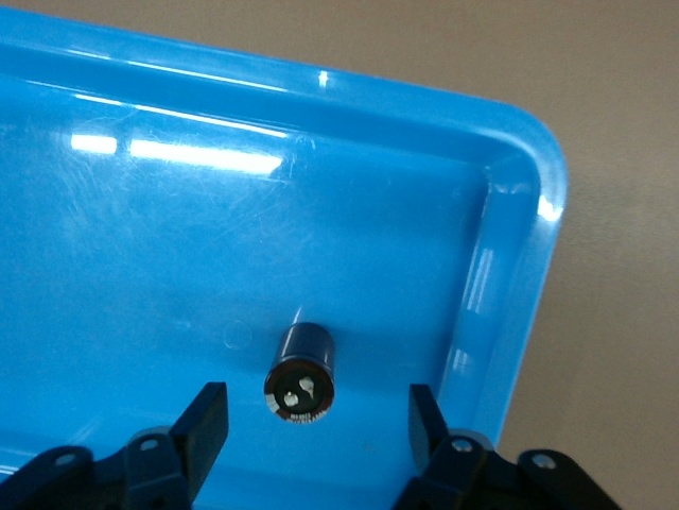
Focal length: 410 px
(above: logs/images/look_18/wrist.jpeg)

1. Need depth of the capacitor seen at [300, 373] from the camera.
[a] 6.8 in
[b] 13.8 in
[a] 6.8 in
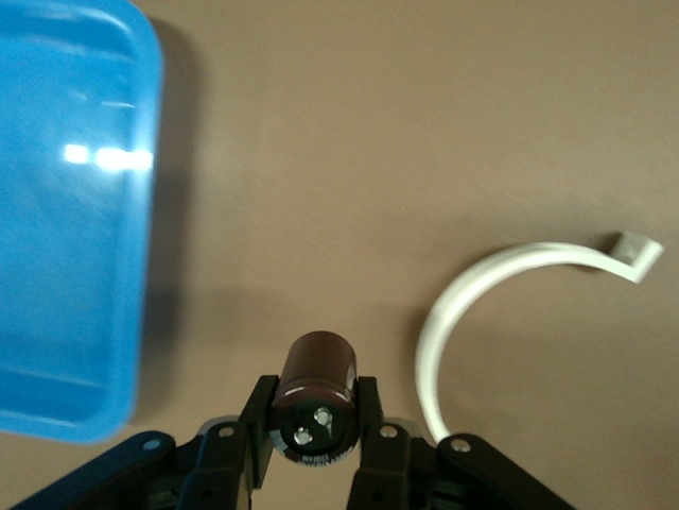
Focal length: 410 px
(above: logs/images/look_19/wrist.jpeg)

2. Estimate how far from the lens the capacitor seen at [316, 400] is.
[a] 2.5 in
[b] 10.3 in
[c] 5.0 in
[c] 5.0 in
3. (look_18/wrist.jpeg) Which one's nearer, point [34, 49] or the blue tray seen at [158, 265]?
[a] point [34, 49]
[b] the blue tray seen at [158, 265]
[a] point [34, 49]
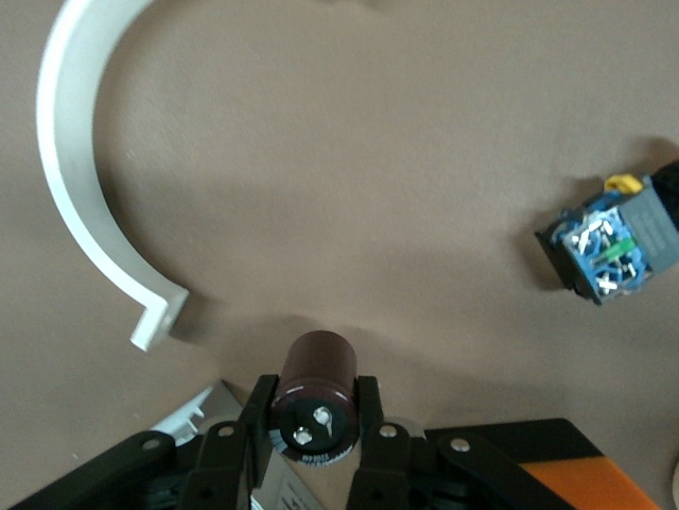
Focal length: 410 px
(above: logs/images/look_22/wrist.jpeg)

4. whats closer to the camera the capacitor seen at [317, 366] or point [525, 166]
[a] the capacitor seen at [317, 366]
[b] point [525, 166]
[a] the capacitor seen at [317, 366]
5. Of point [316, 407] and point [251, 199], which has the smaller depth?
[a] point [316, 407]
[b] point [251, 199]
[a] point [316, 407]
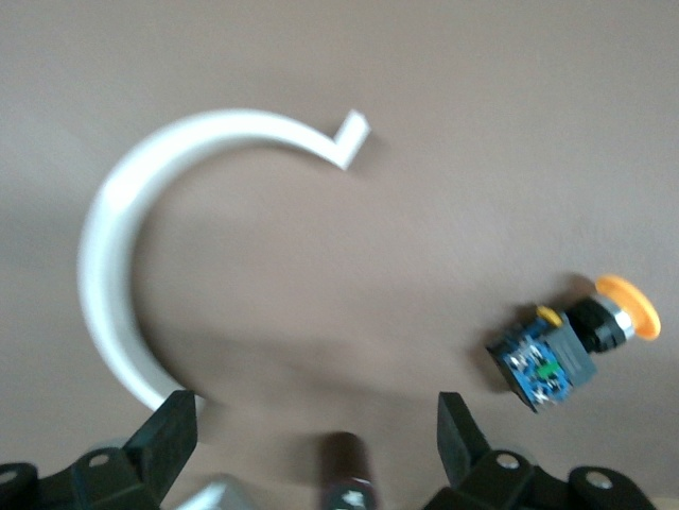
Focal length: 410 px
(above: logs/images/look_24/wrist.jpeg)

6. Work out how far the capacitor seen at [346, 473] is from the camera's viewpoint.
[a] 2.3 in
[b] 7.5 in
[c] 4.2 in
[b] 7.5 in
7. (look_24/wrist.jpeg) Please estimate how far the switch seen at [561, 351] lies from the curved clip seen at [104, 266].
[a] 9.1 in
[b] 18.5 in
[a] 9.1 in
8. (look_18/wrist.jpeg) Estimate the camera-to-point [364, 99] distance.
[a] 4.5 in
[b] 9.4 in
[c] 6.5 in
[c] 6.5 in
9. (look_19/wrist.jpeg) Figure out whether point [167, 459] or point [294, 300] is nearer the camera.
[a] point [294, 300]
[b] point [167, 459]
[b] point [167, 459]
